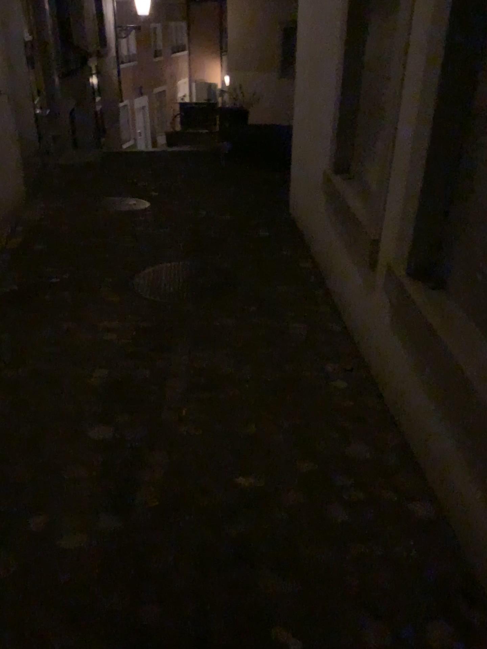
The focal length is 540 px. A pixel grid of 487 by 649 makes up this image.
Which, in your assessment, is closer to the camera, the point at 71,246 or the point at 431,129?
the point at 431,129

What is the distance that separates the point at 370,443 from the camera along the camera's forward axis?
81.3 inches

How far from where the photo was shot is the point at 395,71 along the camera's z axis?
2.17 meters

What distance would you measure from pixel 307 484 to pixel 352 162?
194cm

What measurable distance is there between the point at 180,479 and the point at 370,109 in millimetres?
2042

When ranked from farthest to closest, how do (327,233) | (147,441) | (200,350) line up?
(327,233), (200,350), (147,441)

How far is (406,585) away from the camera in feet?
4.88

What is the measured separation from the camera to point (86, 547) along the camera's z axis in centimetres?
162

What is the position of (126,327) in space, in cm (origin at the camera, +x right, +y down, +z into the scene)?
(-64, 5, 297)

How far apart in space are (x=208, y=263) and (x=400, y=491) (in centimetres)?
246

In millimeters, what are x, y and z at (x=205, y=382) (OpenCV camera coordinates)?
(-170, 300, 2482)

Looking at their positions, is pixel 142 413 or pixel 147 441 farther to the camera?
pixel 142 413

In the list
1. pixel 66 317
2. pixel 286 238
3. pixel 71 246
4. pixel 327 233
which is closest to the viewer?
pixel 66 317

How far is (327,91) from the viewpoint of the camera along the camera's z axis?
3.31m

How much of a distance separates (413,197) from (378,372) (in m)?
0.83

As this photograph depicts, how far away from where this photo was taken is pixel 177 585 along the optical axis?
1503 mm

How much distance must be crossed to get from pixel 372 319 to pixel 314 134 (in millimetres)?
1849

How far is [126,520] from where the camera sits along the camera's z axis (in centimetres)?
172

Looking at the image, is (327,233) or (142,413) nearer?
(142,413)

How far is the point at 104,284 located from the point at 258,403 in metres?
1.67

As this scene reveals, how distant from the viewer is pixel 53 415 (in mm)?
2217

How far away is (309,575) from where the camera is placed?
1.52 m

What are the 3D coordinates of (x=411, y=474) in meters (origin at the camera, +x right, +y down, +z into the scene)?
(0.59, 0.55, 1.90)
